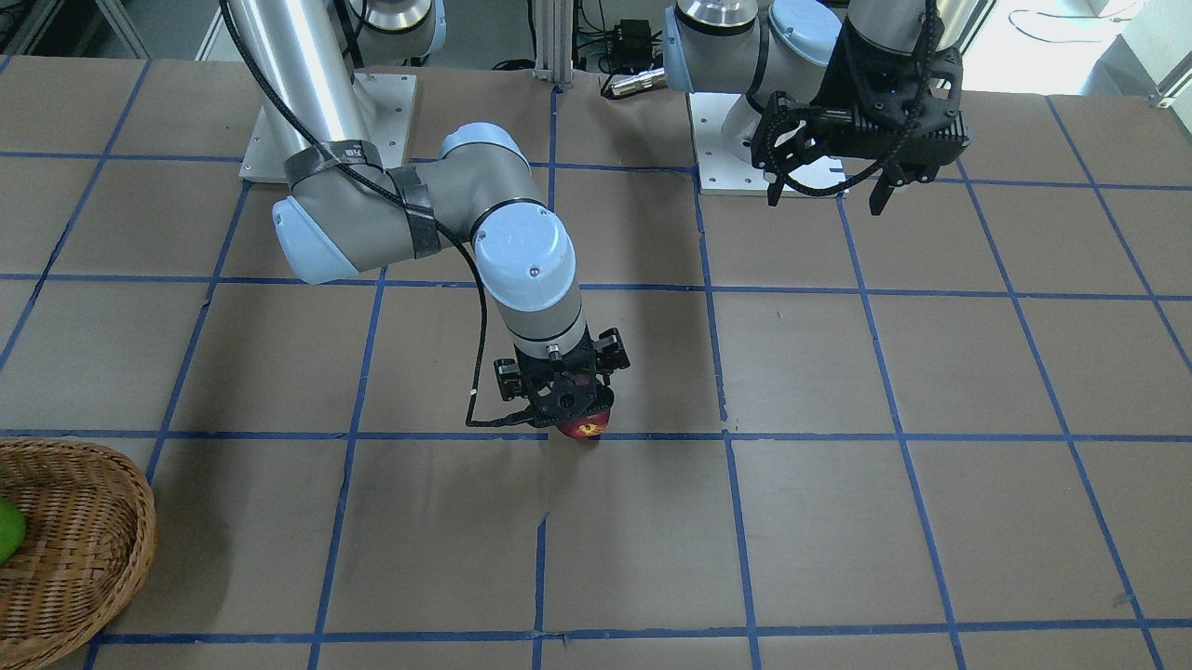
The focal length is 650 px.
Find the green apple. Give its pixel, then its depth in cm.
(13, 525), 71.7 cm
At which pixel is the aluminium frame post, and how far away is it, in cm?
(554, 19), 109.0 cm
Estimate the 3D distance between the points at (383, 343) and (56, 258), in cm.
51.0
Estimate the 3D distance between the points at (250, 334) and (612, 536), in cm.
57.3
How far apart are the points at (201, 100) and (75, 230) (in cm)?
30.7
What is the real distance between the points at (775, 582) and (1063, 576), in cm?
35.8
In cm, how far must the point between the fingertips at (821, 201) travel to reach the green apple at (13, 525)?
92.0
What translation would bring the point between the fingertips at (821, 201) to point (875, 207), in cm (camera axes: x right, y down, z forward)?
4.3, 0.8, -1.5
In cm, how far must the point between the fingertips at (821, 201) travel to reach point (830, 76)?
13.5
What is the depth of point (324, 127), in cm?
53.3
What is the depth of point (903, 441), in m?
0.870
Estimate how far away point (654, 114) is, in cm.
116.0
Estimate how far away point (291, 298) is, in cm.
94.2
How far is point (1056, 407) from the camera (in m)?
0.907
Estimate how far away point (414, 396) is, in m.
0.872
